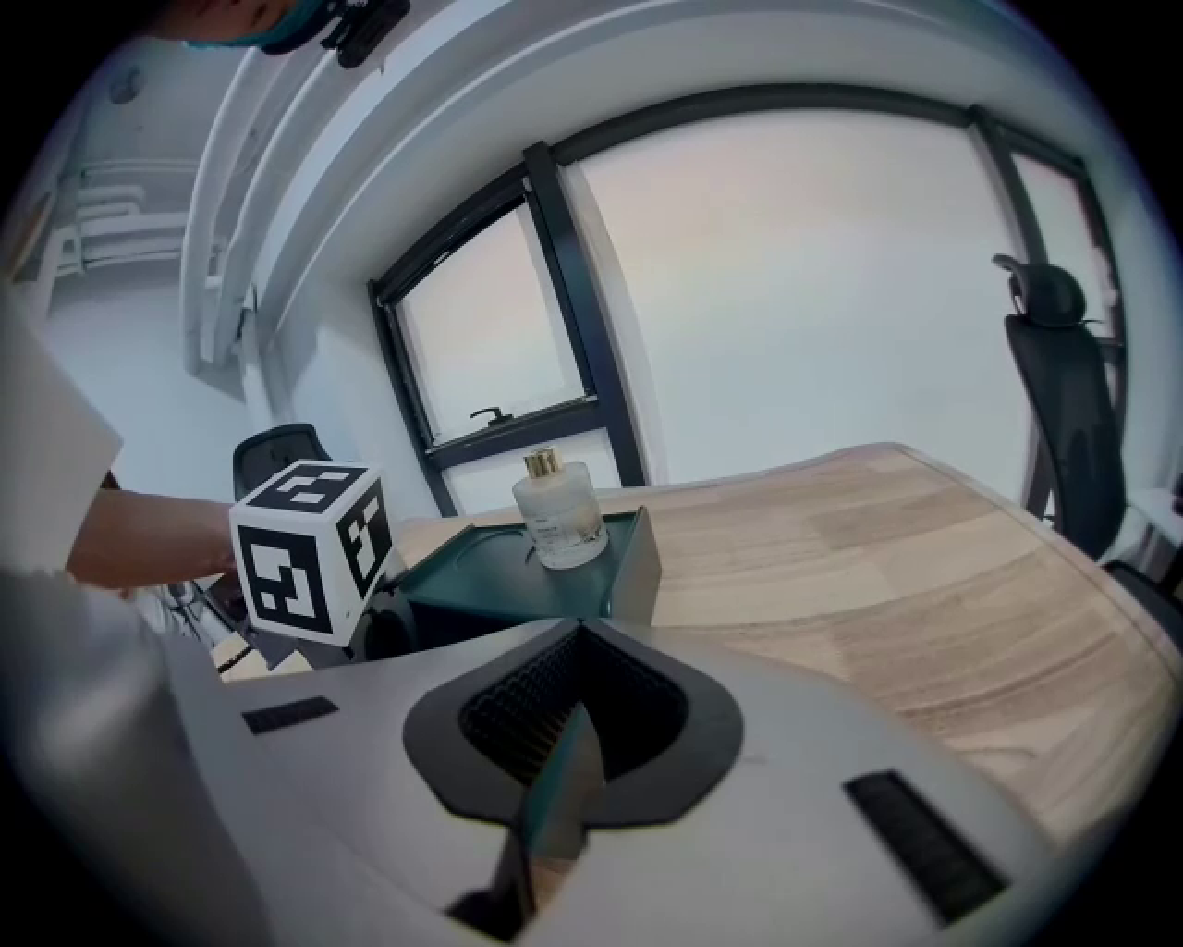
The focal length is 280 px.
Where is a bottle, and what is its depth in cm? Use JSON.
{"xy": [557, 498], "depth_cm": 20.7}
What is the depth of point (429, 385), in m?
1.036
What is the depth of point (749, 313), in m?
0.629
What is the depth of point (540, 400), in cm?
91.1
